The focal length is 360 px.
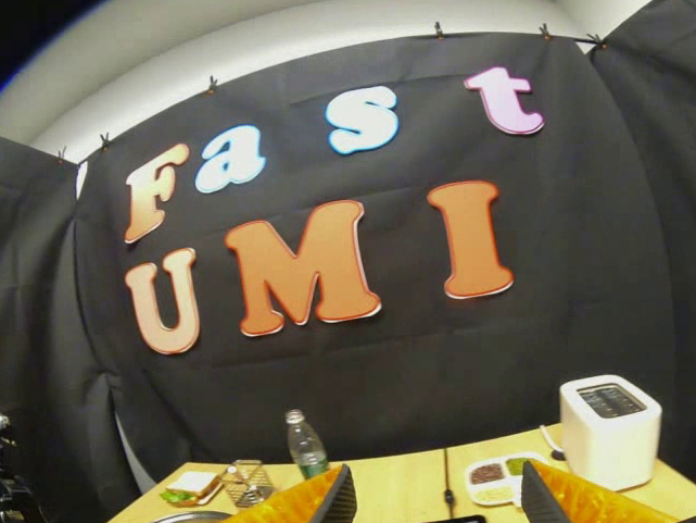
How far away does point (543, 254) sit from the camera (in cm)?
74.7

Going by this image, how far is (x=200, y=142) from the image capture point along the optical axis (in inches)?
40.13

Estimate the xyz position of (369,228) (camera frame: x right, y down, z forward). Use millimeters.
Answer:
(51, -91, 854)

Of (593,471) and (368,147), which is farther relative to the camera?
(368,147)

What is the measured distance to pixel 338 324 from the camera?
0.840m

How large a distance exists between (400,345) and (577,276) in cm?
47.9

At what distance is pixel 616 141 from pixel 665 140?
6.09 inches

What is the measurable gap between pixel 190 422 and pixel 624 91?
69.95 inches

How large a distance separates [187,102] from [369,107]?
0.744 metres

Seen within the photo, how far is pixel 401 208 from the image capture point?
846 mm

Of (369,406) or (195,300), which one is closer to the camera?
(369,406)

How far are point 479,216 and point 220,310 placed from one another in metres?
0.717

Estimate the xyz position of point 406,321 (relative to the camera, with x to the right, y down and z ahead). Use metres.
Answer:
(0.137, 0.159, 0.803)

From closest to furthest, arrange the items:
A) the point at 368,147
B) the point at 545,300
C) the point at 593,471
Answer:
the point at 593,471 < the point at 545,300 < the point at 368,147

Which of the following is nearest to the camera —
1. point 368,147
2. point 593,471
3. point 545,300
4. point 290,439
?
point 593,471

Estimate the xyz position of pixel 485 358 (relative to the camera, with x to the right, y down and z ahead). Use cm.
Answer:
(32.1, 25.6, 74.6)

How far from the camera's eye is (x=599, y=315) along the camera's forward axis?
2.243ft

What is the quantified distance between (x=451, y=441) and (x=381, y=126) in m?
0.966

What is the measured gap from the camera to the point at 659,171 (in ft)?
2.136

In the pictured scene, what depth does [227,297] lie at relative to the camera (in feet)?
2.950

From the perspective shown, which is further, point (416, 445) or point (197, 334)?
point (197, 334)

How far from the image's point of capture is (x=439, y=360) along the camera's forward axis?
0.772 meters

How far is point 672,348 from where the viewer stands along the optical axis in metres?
0.598
